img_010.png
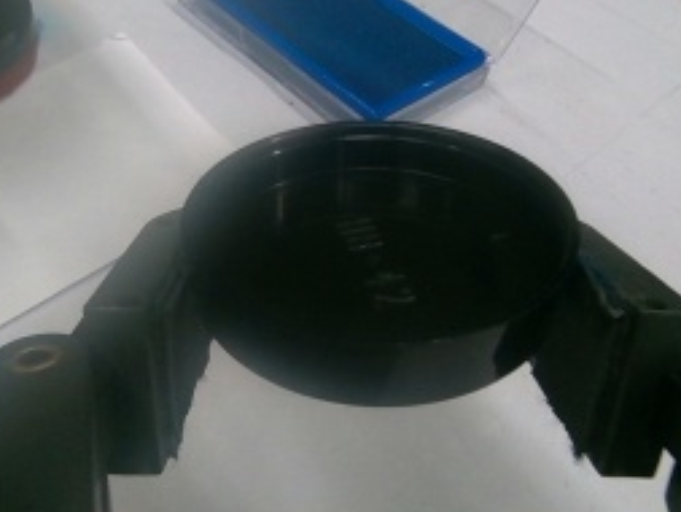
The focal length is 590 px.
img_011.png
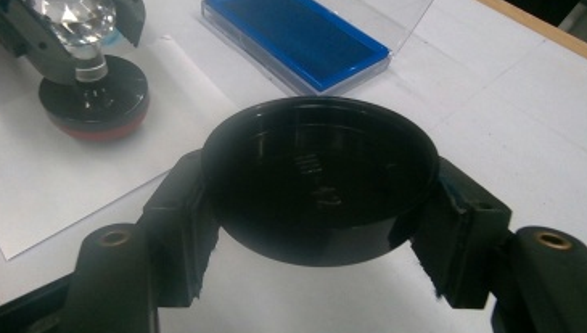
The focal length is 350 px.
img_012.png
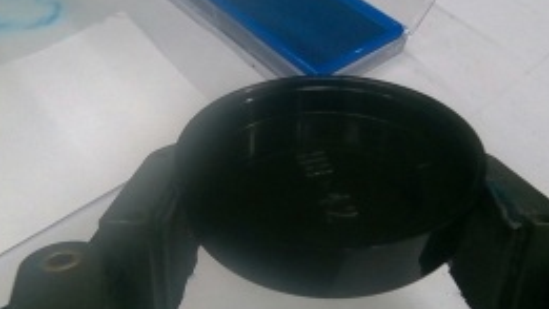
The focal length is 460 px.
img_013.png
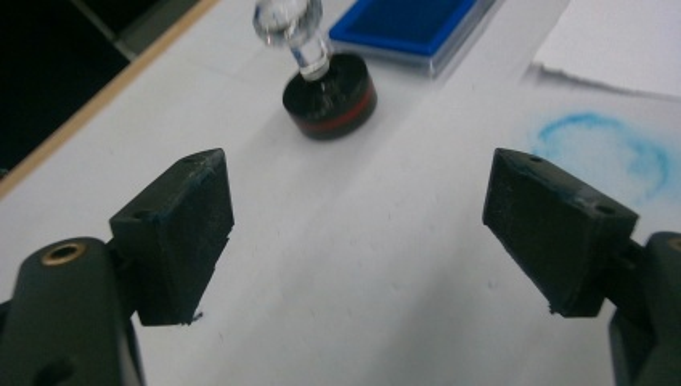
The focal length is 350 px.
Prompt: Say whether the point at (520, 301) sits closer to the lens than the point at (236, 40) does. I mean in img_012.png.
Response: Yes

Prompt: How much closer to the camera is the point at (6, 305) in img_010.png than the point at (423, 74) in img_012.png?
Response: 11 centimetres

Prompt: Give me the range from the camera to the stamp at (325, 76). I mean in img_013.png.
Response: 19 centimetres

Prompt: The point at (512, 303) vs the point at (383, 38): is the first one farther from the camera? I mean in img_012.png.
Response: No

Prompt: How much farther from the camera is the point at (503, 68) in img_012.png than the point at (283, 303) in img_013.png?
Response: 14 centimetres

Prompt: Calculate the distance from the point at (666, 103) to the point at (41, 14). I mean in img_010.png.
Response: 32 centimetres

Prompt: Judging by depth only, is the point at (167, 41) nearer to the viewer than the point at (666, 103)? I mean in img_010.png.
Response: Yes

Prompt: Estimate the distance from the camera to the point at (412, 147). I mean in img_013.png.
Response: 18 centimetres

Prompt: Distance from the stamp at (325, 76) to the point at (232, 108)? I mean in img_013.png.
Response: 10 centimetres

